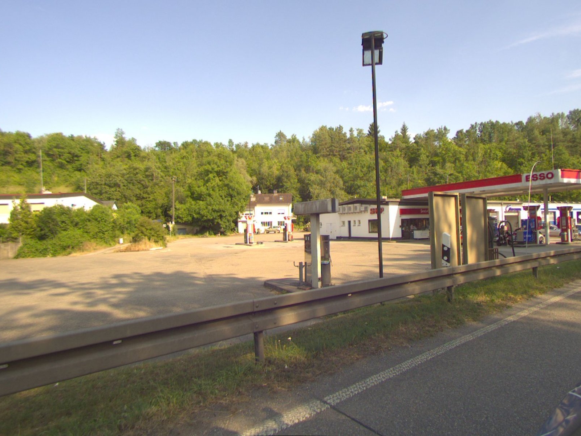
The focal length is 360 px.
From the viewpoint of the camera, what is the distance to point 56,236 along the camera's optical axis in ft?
130

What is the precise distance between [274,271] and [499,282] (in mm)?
8847

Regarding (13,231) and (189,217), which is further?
(189,217)

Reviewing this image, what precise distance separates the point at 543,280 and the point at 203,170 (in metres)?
65.4

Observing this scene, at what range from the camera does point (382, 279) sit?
12143 millimetres

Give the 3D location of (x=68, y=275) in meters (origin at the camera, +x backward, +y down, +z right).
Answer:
(-15.13, 2.31, -9.28)

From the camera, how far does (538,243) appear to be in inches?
1110

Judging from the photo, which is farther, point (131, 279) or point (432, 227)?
point (131, 279)

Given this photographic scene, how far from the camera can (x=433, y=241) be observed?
7.61 meters

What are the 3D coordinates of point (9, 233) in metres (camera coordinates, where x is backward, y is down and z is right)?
(-38.84, 1.59, -30.24)

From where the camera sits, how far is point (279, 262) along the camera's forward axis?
1914cm

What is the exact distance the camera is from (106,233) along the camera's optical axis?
1741 inches

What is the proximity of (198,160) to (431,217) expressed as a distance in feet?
232

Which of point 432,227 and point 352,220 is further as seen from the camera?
point 352,220

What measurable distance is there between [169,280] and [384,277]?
302 inches

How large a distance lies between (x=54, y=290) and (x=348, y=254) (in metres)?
16.3

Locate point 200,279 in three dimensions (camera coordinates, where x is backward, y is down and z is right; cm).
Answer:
(-1319, 218, -326)

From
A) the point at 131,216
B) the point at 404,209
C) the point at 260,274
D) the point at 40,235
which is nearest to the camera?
the point at 260,274

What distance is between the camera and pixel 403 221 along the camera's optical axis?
141 ft

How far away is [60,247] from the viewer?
38439 millimetres

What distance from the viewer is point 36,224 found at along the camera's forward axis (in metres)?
42.4

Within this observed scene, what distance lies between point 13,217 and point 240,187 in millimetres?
37353

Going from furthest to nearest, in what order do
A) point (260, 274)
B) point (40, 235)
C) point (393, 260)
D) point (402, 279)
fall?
1. point (40, 235)
2. point (393, 260)
3. point (260, 274)
4. point (402, 279)
